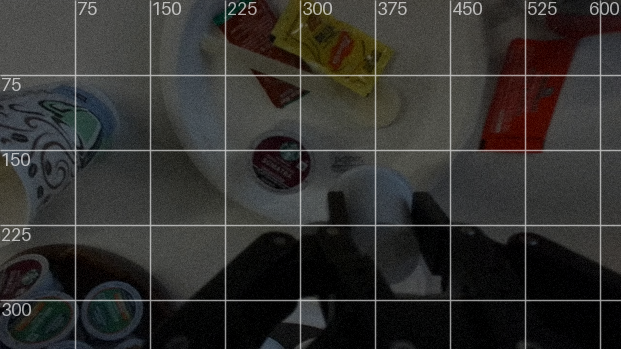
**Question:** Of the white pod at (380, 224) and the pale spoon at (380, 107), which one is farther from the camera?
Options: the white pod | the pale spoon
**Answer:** the pale spoon

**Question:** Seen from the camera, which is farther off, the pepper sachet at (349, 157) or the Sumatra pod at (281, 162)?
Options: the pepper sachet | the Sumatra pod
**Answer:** the pepper sachet

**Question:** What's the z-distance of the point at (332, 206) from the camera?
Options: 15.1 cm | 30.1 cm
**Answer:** 15.1 cm

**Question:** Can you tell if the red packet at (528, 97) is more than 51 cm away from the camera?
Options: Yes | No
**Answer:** No

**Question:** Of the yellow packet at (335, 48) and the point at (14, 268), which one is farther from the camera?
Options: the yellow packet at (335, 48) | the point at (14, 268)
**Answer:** the point at (14, 268)

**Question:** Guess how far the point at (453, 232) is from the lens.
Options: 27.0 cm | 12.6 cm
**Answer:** 12.6 cm

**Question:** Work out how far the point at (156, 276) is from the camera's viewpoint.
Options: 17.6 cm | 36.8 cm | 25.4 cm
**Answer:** 36.8 cm

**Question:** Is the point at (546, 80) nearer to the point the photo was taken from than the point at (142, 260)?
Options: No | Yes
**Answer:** Yes

